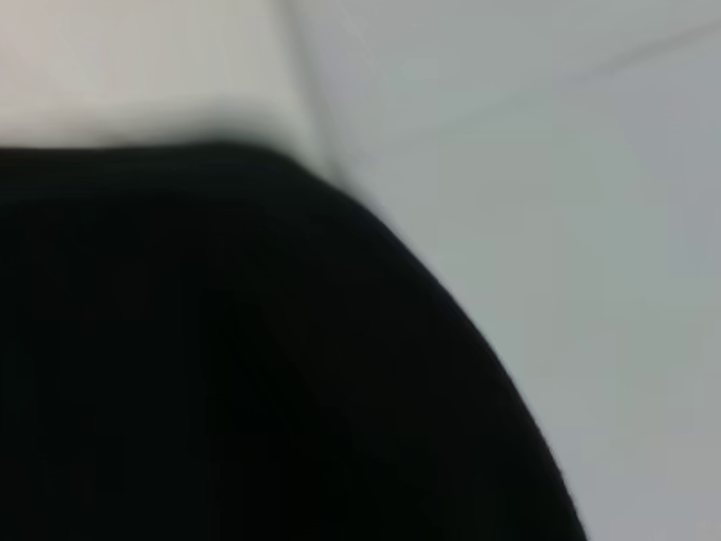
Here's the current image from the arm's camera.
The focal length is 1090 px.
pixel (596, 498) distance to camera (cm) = 71.3
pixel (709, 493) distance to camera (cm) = 69.1
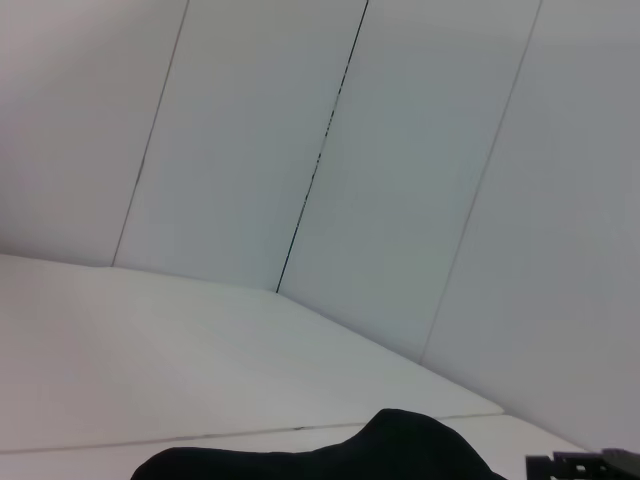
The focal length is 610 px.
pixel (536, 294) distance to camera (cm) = 92.8
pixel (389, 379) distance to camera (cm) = 87.8
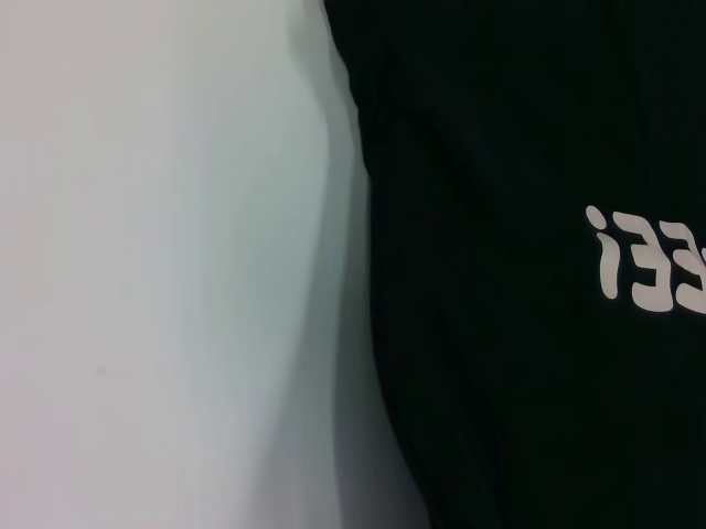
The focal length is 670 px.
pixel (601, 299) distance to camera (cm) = 30.7
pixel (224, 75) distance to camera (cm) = 23.5
